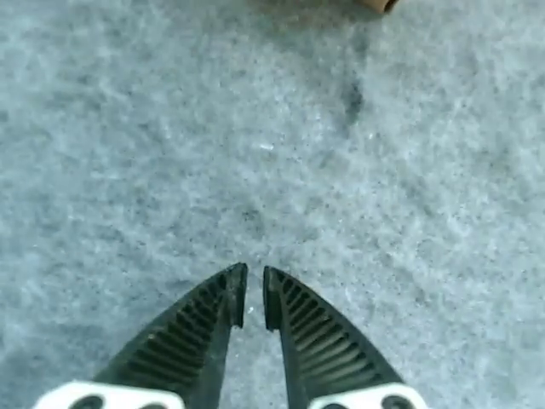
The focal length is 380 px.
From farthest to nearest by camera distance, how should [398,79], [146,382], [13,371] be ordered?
[398,79], [13,371], [146,382]

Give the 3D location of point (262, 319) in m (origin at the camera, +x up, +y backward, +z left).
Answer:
(-0.039, -0.131, 0.007)

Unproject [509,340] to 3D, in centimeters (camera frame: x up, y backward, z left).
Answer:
(-5.0, -14.3, -8.4)

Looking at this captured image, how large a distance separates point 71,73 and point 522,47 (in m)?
0.171

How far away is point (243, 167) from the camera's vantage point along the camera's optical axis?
0.443ft

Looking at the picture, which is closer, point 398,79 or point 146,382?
point 146,382

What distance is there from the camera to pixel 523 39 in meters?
0.156

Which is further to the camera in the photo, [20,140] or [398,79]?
[398,79]

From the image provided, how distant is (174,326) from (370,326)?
7.3 centimetres

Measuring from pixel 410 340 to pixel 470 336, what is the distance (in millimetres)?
23

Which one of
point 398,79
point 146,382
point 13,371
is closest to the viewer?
point 146,382

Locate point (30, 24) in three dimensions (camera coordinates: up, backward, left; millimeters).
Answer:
(61, -129, 85)

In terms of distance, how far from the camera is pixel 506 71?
153 mm

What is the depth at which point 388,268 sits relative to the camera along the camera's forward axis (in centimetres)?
13.9

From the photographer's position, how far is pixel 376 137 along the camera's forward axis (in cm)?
14.3

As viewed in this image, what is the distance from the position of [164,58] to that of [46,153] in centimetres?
5.1

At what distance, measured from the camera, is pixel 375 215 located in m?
0.140

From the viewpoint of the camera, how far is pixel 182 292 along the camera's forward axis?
0.420ft

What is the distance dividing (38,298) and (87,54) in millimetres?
82

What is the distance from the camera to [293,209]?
5.35 inches

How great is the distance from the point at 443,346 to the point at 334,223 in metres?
0.059

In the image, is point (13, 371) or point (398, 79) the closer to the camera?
point (13, 371)

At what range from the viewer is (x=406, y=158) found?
0.471ft
